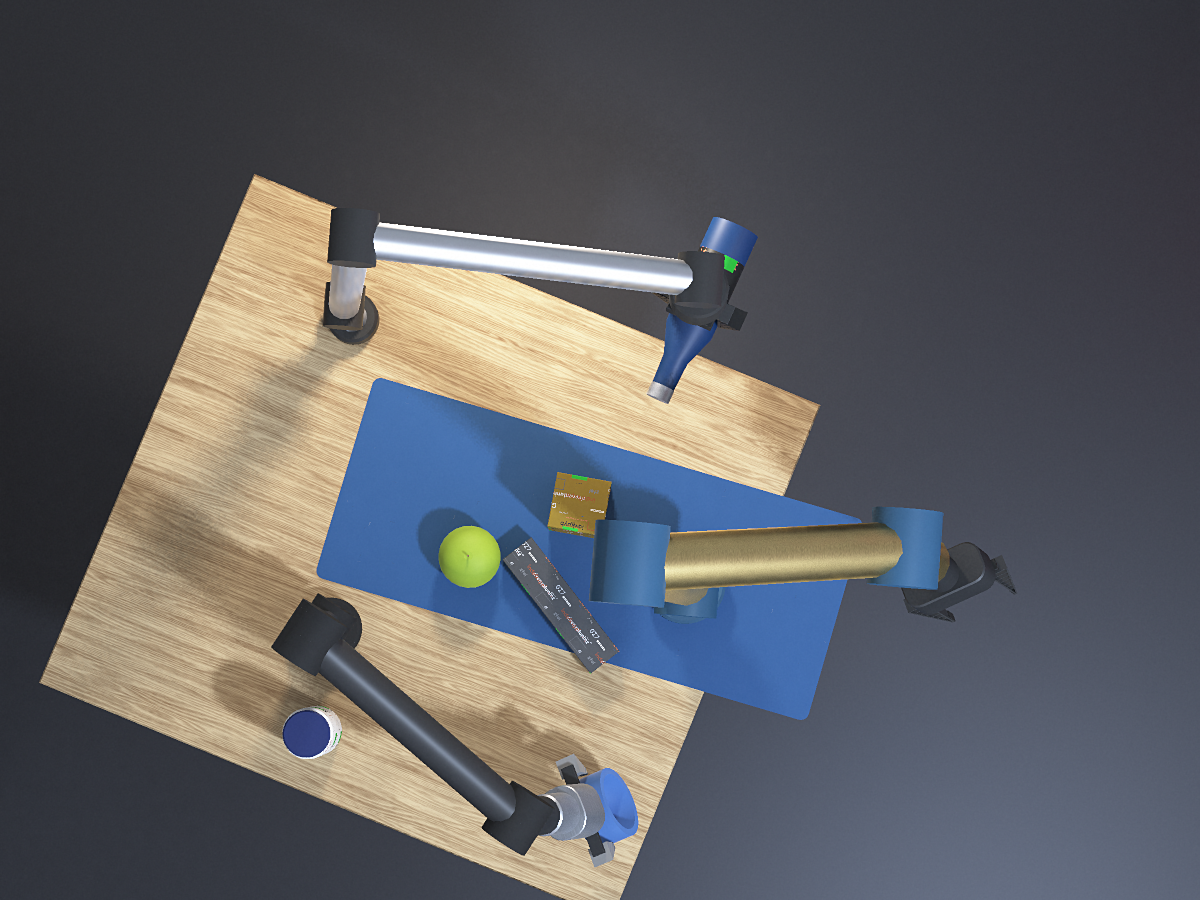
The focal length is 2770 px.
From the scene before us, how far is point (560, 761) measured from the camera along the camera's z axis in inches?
139.68

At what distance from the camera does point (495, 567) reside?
366.1cm

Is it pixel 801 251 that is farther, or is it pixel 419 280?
pixel 801 251

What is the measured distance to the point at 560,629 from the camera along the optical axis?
3.67m

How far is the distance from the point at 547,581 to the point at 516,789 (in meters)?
0.42

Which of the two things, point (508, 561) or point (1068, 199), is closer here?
point (508, 561)

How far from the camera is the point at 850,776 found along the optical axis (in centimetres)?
447.5

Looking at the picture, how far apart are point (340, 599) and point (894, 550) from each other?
87.9 cm

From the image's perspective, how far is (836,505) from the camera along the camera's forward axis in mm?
4505

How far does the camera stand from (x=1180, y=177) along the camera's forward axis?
454.4 centimetres

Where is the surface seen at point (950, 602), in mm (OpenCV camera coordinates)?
(419, 182, 3309)

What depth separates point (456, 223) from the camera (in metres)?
4.54

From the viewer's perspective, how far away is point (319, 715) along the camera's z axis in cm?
355.4

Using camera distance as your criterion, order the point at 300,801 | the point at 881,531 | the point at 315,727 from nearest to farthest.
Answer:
the point at 881,531, the point at 315,727, the point at 300,801

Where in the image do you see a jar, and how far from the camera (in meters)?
[311, 732], 3.551 meters

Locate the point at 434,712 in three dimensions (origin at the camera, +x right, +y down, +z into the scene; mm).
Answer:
(-221, 351, 3702)

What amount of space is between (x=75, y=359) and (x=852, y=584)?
1.32m

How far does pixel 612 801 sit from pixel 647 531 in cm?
76.5
